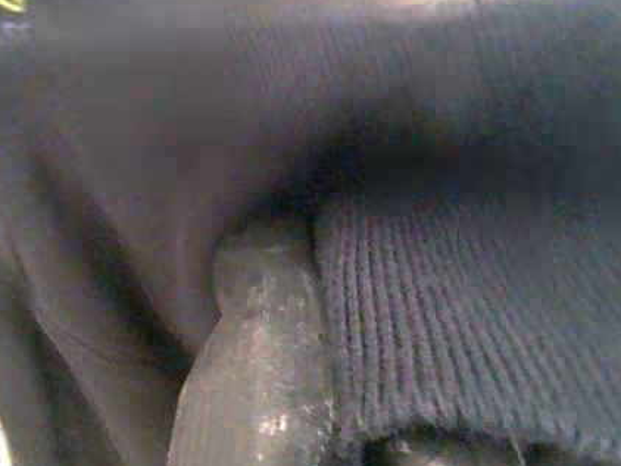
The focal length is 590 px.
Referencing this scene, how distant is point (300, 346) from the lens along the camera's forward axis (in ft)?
0.197

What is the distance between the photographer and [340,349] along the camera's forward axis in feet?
0.196

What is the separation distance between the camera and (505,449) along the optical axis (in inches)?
2.29

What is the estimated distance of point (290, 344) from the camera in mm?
60

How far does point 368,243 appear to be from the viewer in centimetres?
7.0

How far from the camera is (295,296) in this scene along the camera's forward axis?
0.065 metres

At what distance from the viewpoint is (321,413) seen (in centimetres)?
5.6

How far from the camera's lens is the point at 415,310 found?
0.062 m
